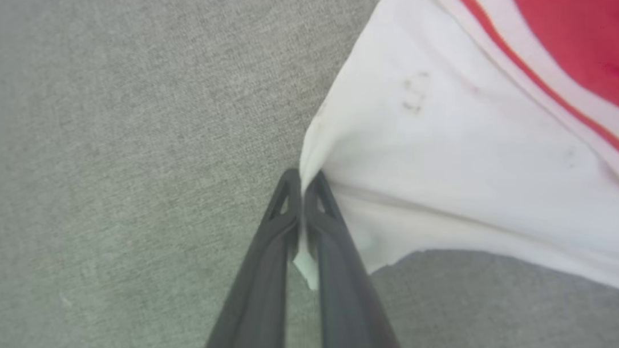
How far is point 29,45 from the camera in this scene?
0.460 ft

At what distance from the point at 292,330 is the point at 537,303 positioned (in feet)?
0.284

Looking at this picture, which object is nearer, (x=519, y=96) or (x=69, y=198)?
(x=519, y=96)

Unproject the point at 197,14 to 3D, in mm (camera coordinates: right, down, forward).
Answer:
(-50, -71, 120)

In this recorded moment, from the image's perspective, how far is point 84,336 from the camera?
125 mm

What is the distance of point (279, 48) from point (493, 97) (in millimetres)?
82

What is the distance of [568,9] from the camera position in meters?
0.088

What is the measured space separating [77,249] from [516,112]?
0.612 ft

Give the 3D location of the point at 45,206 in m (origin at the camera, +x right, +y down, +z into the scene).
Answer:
(-0.126, 0.016, 0.131)

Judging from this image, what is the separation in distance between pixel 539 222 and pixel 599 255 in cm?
2.4

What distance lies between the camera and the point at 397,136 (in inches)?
3.75

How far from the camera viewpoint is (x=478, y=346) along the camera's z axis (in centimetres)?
9.8

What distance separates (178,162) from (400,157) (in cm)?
8.8

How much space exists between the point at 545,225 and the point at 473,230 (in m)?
0.022

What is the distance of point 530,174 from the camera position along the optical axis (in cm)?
9.1

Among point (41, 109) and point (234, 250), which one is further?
point (41, 109)

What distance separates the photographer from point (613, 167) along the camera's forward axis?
0.085 meters

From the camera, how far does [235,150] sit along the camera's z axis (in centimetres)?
11.3

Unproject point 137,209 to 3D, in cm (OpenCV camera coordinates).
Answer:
(-7.3, 1.5, 12.0)

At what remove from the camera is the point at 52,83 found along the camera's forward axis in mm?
134

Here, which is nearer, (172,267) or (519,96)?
(519,96)
